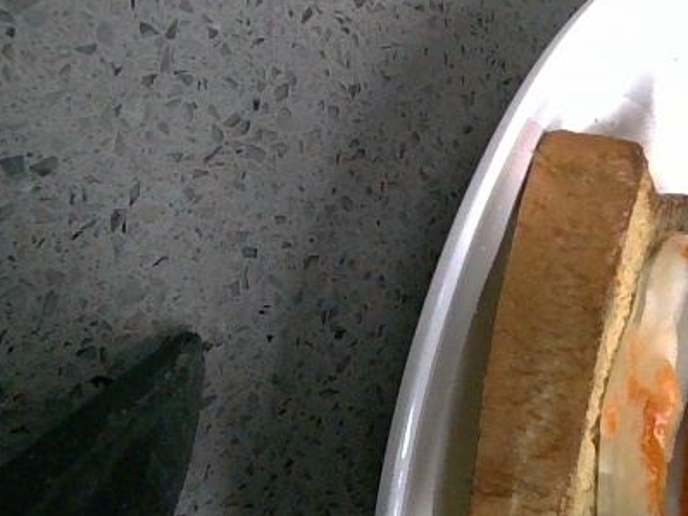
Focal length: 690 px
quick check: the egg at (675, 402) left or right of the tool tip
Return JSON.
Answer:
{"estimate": "right"}
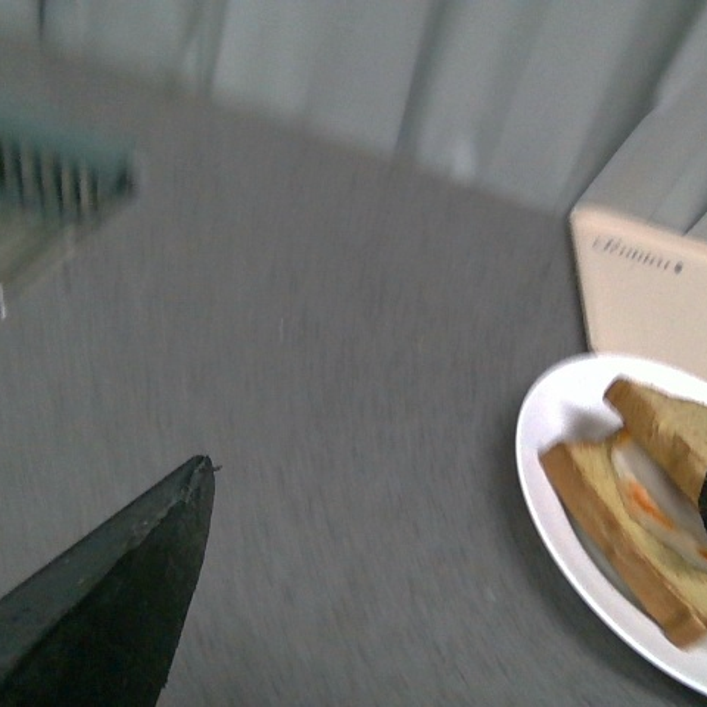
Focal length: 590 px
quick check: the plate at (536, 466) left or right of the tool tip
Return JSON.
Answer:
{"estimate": "right"}
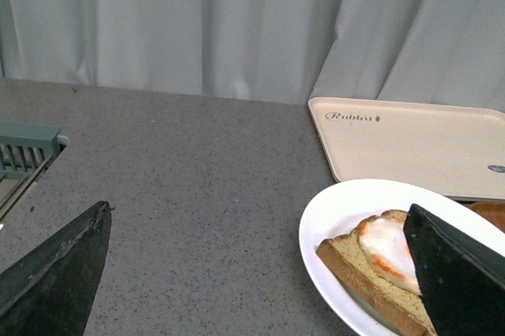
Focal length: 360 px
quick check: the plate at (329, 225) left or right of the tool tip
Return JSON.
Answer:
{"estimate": "right"}
